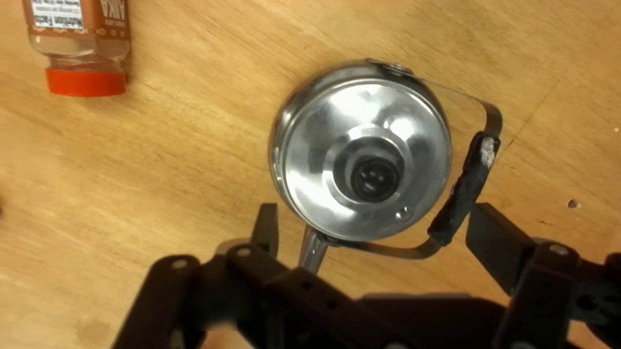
Q: To pick up the black knob at [374, 173], how wide is it across?
A: approx. 24 millimetres
Q: Determine whether the round silvery metal lid at [361, 154] is narrower than 50 millimetres.
A: no
Q: What is the depth value of the round silvery metal lid at [361, 154]?
A: approx. 172 millimetres
